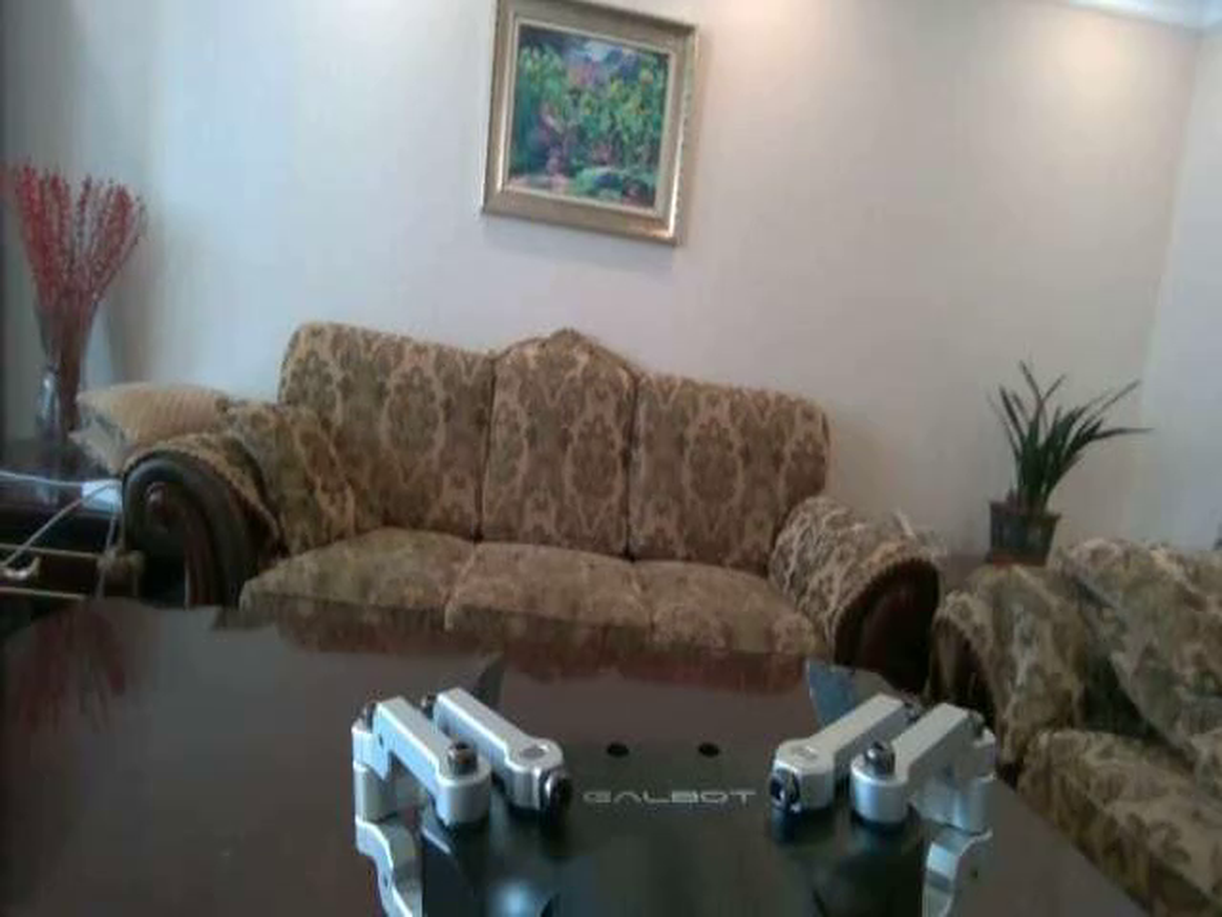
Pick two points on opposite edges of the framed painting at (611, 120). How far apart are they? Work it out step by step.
Actual size ≈ 79.7 cm
Opposite edges: (492, 111), (688, 127)
Size in the image = sqrt((688 - 492)^2 + (127 - 111)^2) = 197 px
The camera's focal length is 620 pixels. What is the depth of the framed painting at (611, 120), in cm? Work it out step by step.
Depth = focal length * actual size / size in the image = 620 * 79.7 / 197 = 250.8 cm
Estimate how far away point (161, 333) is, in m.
2.478
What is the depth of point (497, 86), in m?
2.482
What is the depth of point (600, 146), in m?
2.552
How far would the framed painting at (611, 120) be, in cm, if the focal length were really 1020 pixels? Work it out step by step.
Depth = focal length * actual size / size in the image = 1020 * 79.7 / 197 = 412.7 cm
